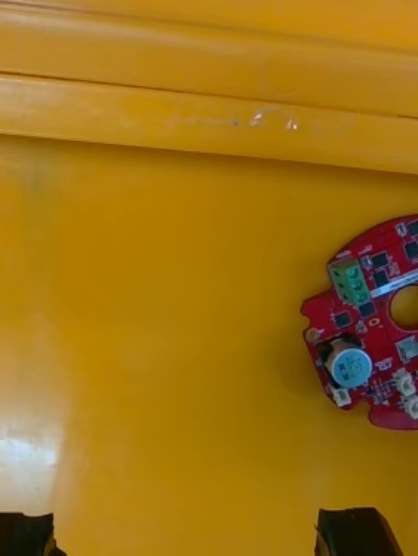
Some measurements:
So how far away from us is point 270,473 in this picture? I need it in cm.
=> ~27.3 centimetres.
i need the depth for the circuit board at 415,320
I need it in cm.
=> ~24.3 centimetres.
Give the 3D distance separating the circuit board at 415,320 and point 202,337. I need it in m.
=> ~0.088 metres.
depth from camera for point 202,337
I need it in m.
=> ~0.244 metres.
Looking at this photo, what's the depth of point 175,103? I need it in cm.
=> ~14.9 centimetres.
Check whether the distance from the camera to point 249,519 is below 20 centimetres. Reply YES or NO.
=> NO.
